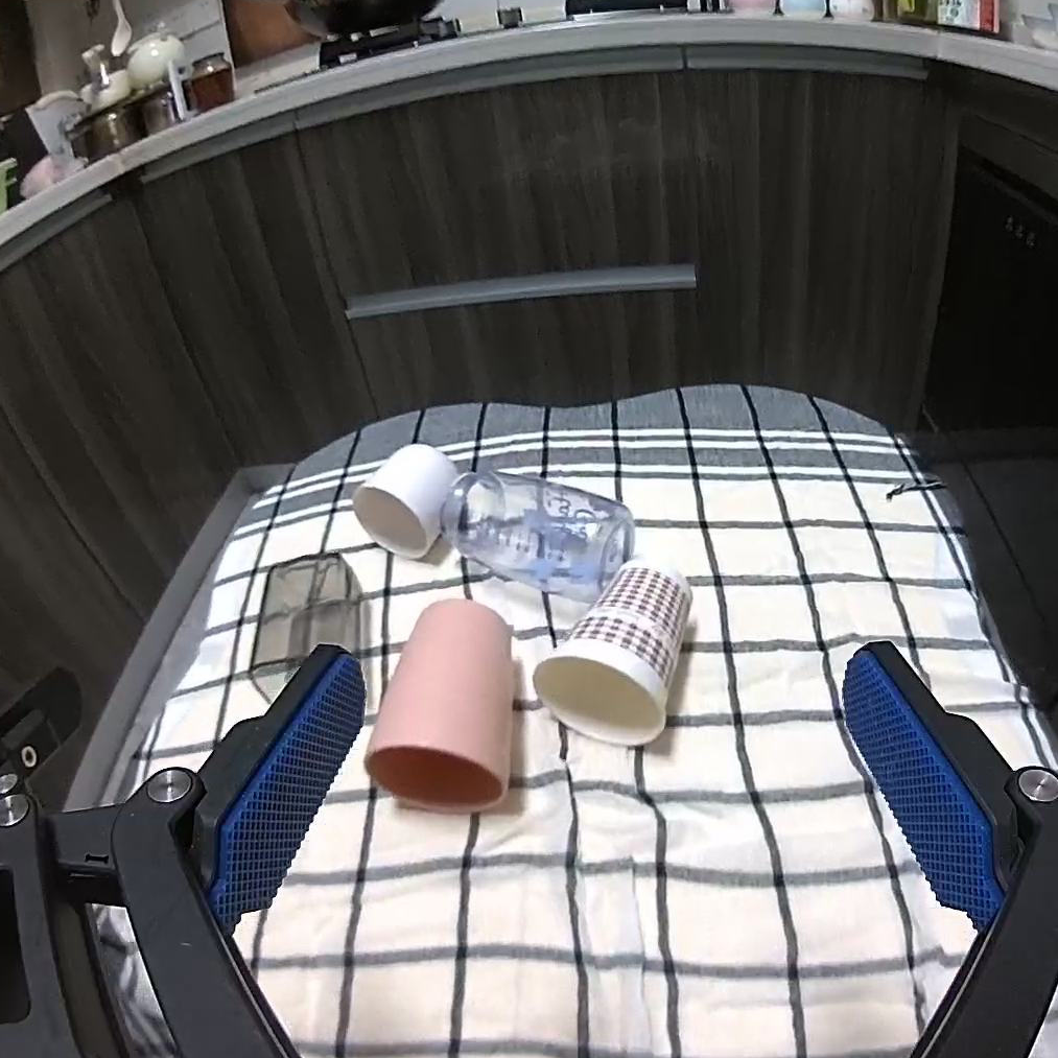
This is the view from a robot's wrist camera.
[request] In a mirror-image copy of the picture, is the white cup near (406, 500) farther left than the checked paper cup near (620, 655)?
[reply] No.
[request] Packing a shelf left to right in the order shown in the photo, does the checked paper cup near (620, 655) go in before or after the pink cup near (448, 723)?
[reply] After.
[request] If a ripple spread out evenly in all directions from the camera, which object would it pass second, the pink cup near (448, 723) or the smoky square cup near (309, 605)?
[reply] The smoky square cup.
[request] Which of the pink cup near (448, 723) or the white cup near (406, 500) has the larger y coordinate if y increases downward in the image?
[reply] The pink cup.
